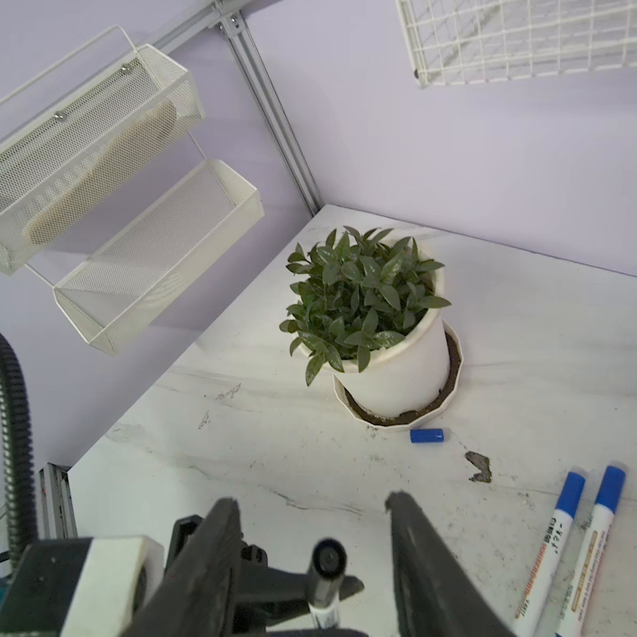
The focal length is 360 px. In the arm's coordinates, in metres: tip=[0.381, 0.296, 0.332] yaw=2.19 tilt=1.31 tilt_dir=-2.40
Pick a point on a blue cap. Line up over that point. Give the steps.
Blue cap: at (614, 476)
Spot straight below the gripper: below the picture
Gap right in the picture ~ 0.156 m
Gap up in the picture ~ 0.093 m
Picture right, in the arm's axes = (cos(yaw), sin(yaw)) = (cos(2.19), sin(2.19)) = (-0.580, 0.814)
Picture up, in the arm's axes = (-sin(yaw), cos(yaw)) = (-0.814, -0.580)
Move = gap right * picture right + gap up * picture up = 0.156 * (-0.580, 0.814) + 0.093 * (-0.814, -0.580) = (-0.166, 0.073) m
New position = tip + move = (0.381, 0.296) + (-0.166, 0.073) = (0.215, 0.369) m
Distance to move = sqrt((-0.166)**2 + 0.073**2) = 0.181 m
Lined up already (within 0.02 m)? 0.181 >= 0.02, so no
